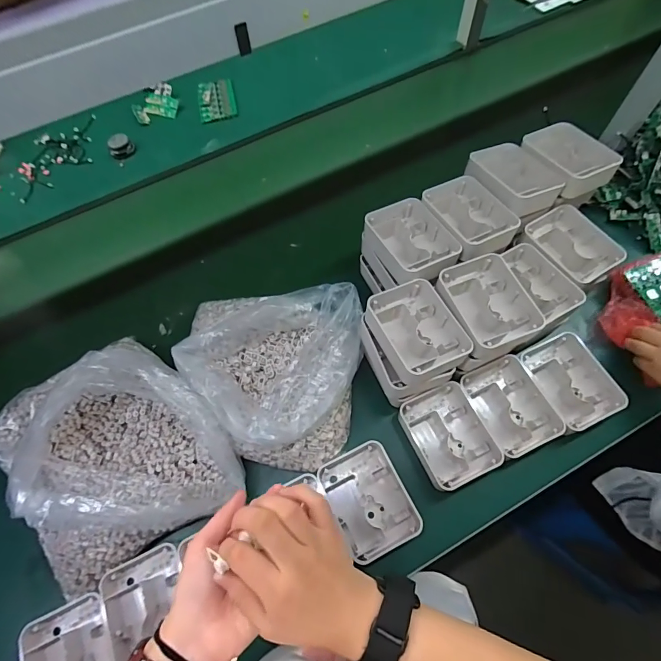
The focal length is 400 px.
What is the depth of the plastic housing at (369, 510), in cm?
54.1
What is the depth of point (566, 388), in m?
0.572
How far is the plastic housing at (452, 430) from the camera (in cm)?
56.7
